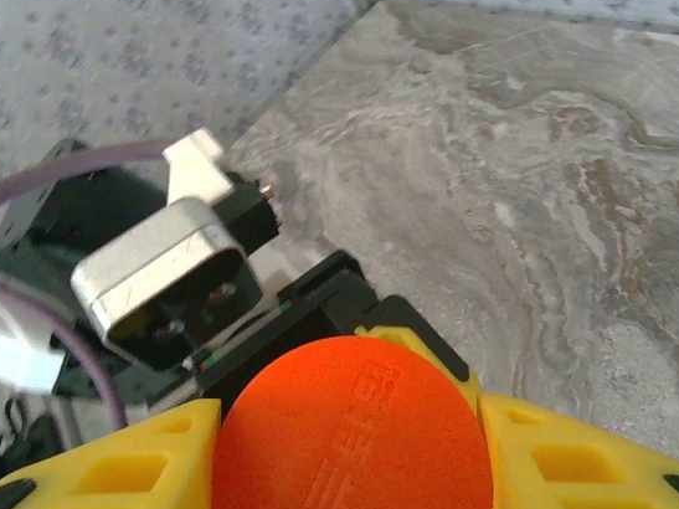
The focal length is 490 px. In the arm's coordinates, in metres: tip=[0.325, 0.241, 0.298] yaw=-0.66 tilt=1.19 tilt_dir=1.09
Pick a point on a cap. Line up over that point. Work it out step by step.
Cap: pixel (351, 440)
Where the gripper would land: (346, 423)
Offset right in the image: about 0.006 m
Offset up in the image: about -0.007 m
Image right, in the arm's axes = (cos(yaw), sin(yaw)) = (cos(-0.66), sin(-0.66)) = (0.790, -0.613)
Image up, in the arm's axes = (-sin(yaw), cos(yaw)) = (0.613, 0.790)
Move = offset right * image right + offset up * image up = 0.006 * (0.790, -0.613) + (-0.007) * (0.613, 0.790) = (0.000, -0.009) m
Goal = tip + move = (0.325, 0.241) + (0.000, -0.009) = (0.325, 0.232) m
Length of the move = sqrt(0.000^2 + (-0.009)^2) = 0.009 m
Lined up to begin with (within 0.02 m)? 0.009 < 0.02, so yes
